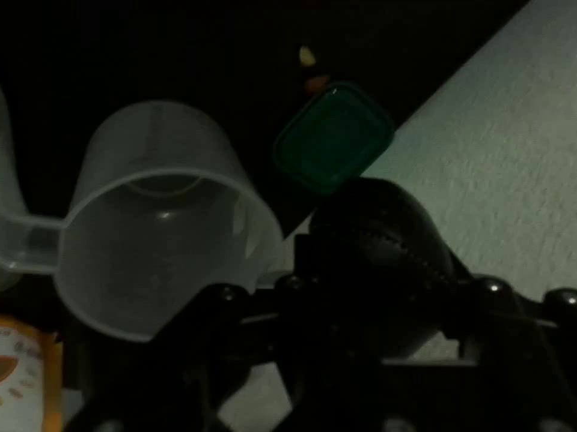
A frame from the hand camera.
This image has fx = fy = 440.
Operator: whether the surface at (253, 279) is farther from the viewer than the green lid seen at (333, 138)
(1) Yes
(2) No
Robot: 2
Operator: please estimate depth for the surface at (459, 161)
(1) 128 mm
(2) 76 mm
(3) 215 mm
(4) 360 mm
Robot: 4
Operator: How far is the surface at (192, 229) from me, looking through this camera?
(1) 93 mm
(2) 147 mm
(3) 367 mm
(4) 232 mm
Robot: 3
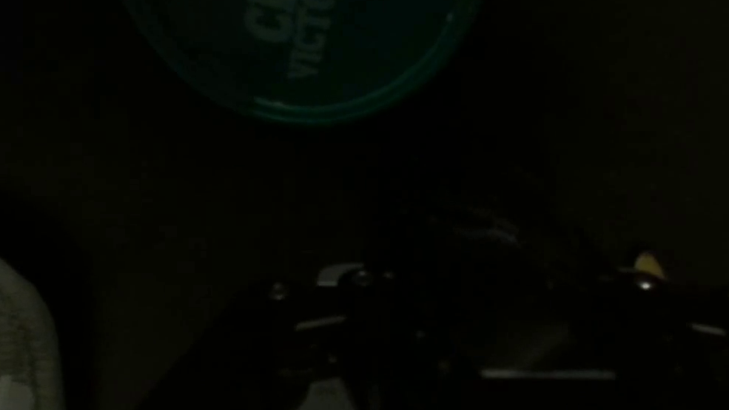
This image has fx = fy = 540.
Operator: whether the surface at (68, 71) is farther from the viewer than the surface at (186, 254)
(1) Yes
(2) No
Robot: 2
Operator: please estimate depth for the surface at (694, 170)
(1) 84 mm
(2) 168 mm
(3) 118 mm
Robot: 2
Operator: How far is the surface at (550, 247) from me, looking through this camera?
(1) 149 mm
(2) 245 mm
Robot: 1
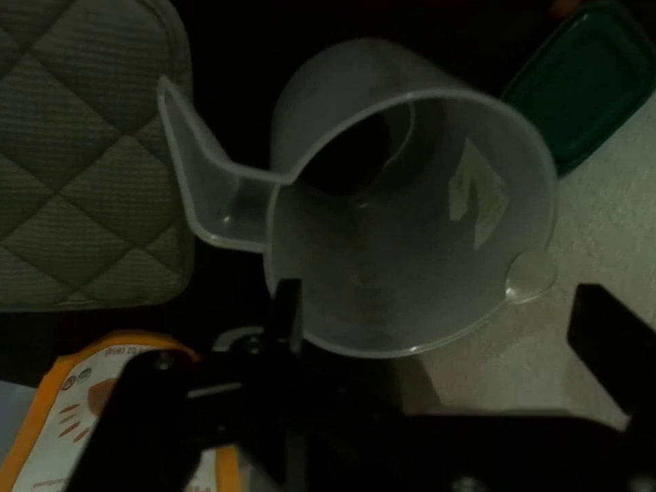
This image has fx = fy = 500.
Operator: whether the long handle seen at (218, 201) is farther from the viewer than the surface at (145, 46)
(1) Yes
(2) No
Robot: 2
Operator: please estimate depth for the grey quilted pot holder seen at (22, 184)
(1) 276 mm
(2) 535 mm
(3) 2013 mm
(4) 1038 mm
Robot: 1
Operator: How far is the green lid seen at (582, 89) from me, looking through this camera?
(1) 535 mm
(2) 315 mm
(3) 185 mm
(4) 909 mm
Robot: 2
